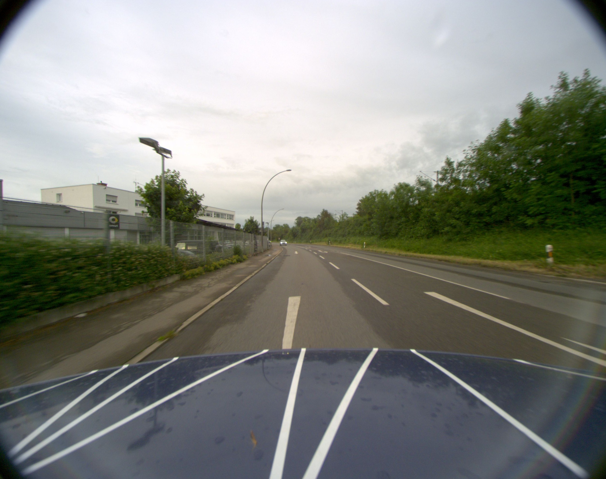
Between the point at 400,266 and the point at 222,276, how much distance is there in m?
9.30

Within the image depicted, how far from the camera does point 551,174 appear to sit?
1099cm

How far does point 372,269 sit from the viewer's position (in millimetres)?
10734

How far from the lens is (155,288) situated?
21.1 ft

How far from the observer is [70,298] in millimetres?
4099

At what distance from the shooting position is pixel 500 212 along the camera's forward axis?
12934 mm

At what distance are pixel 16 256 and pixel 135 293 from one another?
2.56 metres

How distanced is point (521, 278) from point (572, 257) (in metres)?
3.05

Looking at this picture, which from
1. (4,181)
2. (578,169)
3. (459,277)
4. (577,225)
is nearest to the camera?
(459,277)

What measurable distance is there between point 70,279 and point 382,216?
1159 inches

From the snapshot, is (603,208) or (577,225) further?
(577,225)

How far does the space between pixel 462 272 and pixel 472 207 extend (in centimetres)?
739

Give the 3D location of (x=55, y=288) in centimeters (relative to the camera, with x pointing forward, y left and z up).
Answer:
(387, 452, -86)

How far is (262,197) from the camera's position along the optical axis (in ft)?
83.1

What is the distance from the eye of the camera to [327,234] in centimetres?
6183

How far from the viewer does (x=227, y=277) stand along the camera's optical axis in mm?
9326

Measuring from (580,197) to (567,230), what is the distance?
5.67ft

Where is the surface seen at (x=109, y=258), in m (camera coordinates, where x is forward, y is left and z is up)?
(4.92, 4.51, -0.38)

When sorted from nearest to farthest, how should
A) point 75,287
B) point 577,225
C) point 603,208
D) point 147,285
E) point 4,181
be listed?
point 75,287 → point 147,285 → point 603,208 → point 577,225 → point 4,181

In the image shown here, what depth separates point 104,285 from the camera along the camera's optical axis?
187 inches

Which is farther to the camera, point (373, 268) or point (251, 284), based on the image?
point (373, 268)

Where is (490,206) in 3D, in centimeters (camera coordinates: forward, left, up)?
(1384, -1212, 228)

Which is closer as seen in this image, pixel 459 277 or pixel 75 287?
pixel 75 287
